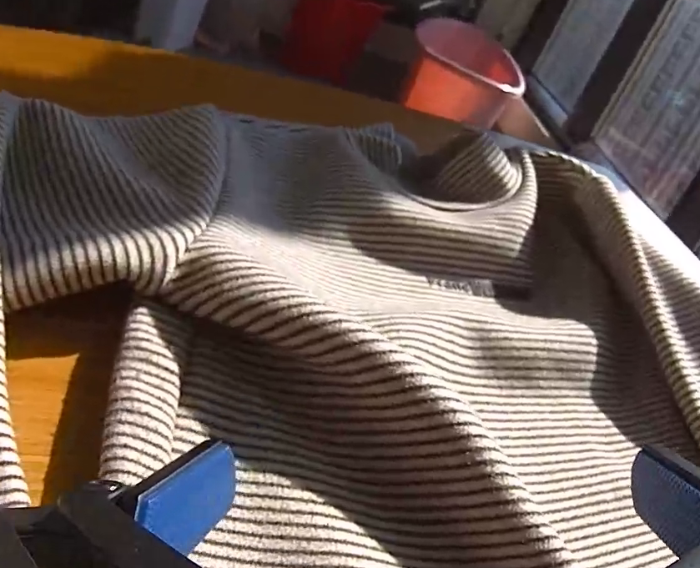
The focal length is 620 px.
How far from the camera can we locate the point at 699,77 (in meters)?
1.397

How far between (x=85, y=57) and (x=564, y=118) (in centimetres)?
187.8

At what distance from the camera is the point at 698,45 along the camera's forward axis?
1.405 m

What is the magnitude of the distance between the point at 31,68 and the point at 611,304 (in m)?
0.330

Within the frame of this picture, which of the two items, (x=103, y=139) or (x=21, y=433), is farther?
(x=103, y=139)

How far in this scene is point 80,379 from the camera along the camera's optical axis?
16.8cm

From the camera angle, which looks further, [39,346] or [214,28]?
[214,28]

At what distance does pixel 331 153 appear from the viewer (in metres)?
0.262

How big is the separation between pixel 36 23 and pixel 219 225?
1528 mm

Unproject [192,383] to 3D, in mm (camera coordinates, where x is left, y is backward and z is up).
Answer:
(44, -167, -27)

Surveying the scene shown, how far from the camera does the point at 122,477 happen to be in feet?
0.438

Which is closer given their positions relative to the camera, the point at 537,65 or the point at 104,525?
the point at 104,525

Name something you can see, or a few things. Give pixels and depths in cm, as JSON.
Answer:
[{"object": "striped sweater", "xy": [346, 330], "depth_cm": 17.1}, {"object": "tabletop", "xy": [46, 405], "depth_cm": 15.6}]

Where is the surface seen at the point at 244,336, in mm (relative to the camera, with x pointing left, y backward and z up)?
(31, -181, -15)

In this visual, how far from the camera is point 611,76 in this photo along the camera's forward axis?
67.44 inches

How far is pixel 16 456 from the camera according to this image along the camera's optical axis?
5.10 inches

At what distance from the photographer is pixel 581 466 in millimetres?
183
